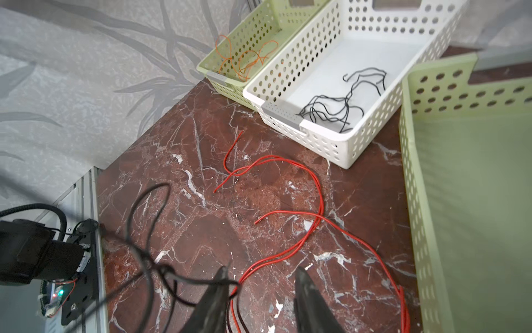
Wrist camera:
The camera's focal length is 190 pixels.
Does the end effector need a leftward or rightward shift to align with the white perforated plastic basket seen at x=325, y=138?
right
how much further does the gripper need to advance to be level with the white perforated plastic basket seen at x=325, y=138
approximately 15.2 cm
